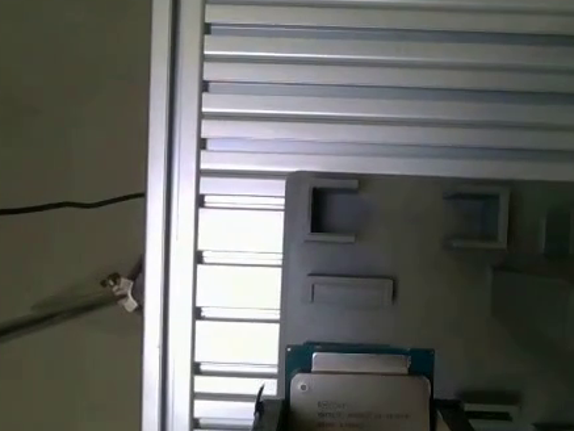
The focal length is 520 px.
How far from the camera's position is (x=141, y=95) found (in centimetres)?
122.7

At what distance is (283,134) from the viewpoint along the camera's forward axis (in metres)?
0.37

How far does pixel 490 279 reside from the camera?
0.35 metres

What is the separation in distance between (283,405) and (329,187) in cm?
19.1

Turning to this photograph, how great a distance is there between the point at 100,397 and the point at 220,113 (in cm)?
104.5

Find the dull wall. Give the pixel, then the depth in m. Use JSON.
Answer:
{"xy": [16, 70], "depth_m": 1.252}

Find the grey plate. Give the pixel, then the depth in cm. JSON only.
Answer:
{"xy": [422, 319], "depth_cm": 34.9}

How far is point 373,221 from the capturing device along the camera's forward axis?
0.35m

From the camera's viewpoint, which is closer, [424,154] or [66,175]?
[424,154]

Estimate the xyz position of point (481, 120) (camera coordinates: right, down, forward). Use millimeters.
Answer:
(135, -66, 360)

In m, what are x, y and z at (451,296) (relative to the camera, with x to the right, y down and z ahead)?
(0.113, 0.056, 0.348)

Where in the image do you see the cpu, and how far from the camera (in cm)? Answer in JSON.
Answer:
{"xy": [359, 426], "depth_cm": 14.9}

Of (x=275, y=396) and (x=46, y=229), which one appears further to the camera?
(x=46, y=229)

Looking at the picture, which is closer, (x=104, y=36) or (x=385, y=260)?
(x=385, y=260)

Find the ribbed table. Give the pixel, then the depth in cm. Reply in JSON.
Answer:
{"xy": [422, 70], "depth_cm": 36.4}

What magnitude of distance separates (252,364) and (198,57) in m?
0.22

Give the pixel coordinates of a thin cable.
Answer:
(16, 210)

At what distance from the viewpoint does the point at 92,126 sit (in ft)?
4.04

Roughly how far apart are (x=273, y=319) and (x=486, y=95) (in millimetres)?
216

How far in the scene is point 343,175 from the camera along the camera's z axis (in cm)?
35.8

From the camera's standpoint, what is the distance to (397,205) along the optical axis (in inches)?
13.97

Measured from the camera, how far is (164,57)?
37.5cm
